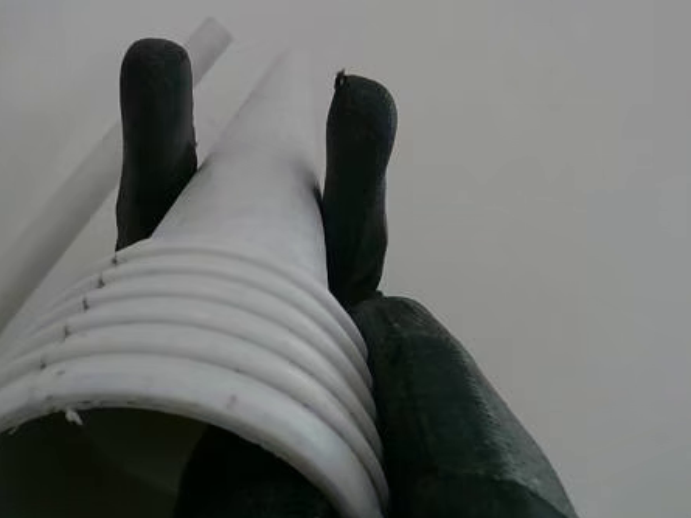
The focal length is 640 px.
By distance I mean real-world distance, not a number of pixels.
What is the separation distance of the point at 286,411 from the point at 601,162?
1.996ft

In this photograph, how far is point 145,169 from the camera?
0.139 meters

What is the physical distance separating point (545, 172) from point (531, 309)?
13.0cm

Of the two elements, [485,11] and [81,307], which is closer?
[81,307]

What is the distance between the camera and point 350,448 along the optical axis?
6.0cm

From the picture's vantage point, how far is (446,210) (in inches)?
23.57

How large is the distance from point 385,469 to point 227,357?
20 mm

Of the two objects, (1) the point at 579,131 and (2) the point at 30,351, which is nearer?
(2) the point at 30,351

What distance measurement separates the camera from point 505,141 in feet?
1.954

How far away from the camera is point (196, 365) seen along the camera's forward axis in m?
0.056

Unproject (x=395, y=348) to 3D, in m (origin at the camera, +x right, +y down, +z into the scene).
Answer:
(0.006, 0.010, 0.072)

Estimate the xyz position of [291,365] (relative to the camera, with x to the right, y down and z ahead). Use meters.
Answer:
(-0.005, 0.010, 0.060)

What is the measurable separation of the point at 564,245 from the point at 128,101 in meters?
0.543

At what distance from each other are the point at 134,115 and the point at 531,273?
533 mm

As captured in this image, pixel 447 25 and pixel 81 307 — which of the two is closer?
pixel 81 307

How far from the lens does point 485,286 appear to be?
62.0cm

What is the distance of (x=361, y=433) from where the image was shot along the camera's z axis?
0.063 meters

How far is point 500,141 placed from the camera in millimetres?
595

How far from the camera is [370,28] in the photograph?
1.865 feet

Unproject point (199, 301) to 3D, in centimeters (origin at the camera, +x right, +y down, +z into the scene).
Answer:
(-1.4, 0.4, 6.2)

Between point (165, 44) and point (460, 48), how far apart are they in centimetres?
48.4
